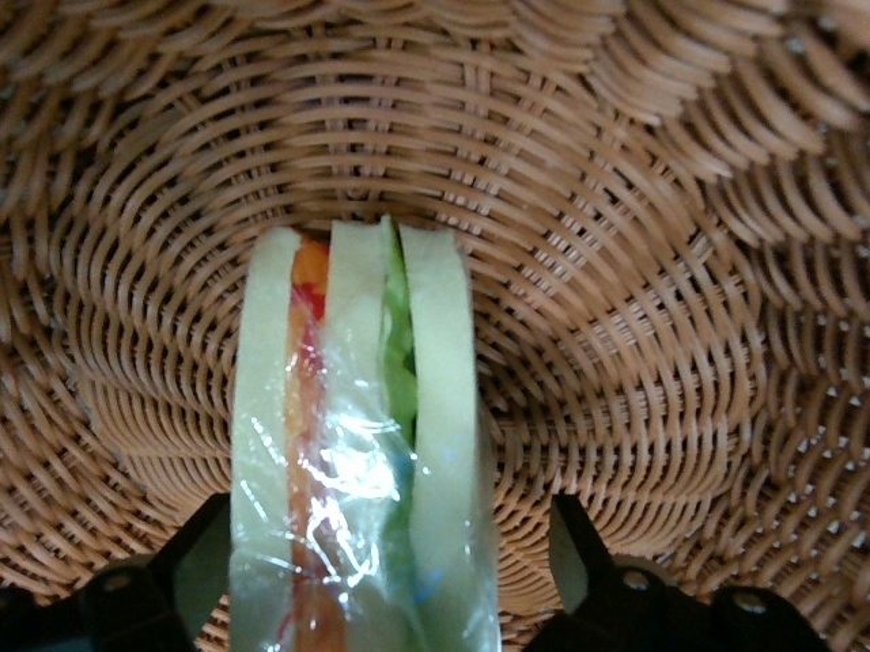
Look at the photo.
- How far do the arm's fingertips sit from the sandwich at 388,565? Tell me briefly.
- My estimate: 6.4 centimeters.
